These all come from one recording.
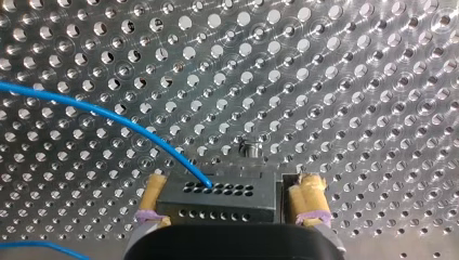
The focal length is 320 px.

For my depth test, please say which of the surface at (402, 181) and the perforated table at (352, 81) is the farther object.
the surface at (402, 181)
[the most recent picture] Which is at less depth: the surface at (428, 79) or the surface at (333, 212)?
the surface at (428, 79)
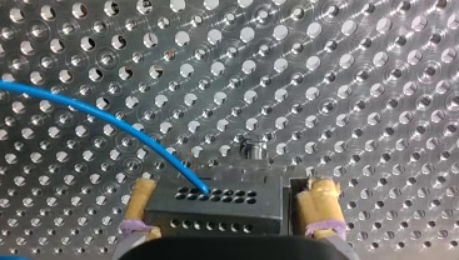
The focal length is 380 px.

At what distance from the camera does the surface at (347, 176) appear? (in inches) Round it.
11 inches
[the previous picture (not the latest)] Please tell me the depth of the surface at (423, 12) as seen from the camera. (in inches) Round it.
8 inches
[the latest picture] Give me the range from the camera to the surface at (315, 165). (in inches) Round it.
11 inches
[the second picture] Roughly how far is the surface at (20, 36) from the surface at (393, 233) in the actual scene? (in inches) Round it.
12 inches
